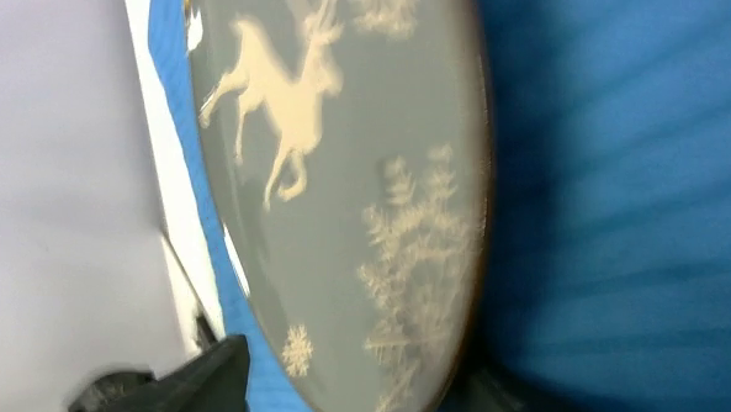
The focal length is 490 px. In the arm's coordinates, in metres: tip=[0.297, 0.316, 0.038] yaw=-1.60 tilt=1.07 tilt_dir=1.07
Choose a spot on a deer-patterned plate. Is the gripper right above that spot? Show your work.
Deer-patterned plate: at (355, 294)
Going straight down, the gripper lands at: (389, 326)
Error right in the picture ≈ -0.023 m
Error up in the picture ≈ 0.000 m
Picture right, in the arm's axes = (cos(yaw), sin(yaw)) = (cos(-1.60), sin(-1.60)) = (-0.029, -1.000)
Picture up, in the arm's axes = (-sin(yaw), cos(yaw)) = (1.000, -0.029)
Move = error right × picture right + error up × picture up = -0.023 × (-0.029, -1.000) + 0.000 × (1.000, -0.029) = (0.001, 0.023) m
Goal = tip + move = (0.297, 0.316) + (0.001, 0.023) = (0.298, 0.339) m
Distance to move = √(0.001² + 0.023²) = 0.023 m
Lined up (within 0.02 m)? 0.023 ≥ 0.02, so no
